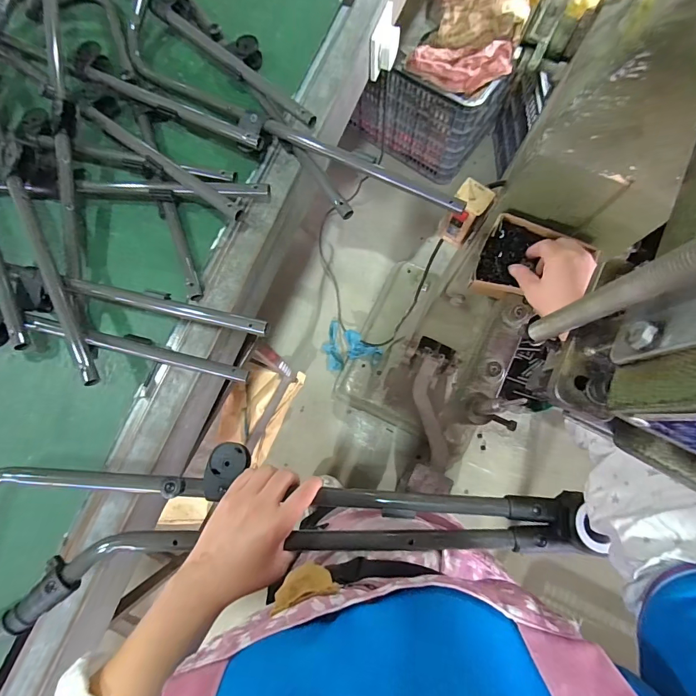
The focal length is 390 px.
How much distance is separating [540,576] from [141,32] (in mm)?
1750

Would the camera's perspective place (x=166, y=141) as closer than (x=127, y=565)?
No

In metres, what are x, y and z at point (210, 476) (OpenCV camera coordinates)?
(-0.142, 0.133, 0.399)

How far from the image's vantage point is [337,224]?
153.9 cm

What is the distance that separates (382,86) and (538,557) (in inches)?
65.80

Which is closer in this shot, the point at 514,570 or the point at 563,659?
the point at 563,659

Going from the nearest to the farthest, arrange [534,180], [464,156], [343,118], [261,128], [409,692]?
[409,692]
[534,180]
[261,128]
[343,118]
[464,156]

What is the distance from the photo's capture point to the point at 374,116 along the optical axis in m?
1.475

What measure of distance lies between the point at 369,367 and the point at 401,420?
0.206 metres

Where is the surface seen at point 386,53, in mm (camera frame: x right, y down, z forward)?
(73, -553, 725)

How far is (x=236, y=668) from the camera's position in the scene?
21.4 cm

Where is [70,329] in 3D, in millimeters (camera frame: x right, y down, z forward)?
(-352, -24, 491)

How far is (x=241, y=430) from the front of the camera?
1.309m

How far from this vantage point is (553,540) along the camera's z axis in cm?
39.4

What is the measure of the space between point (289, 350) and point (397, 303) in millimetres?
422

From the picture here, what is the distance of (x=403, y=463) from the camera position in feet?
4.356

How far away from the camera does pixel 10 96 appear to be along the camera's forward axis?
2.154 ft

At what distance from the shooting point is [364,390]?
4.198 ft

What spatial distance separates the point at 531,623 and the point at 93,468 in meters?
0.536

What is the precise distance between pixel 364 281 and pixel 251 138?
3.029 feet

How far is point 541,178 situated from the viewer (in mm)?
435

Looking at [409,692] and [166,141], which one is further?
[166,141]

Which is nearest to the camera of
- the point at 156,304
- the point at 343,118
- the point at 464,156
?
the point at 156,304
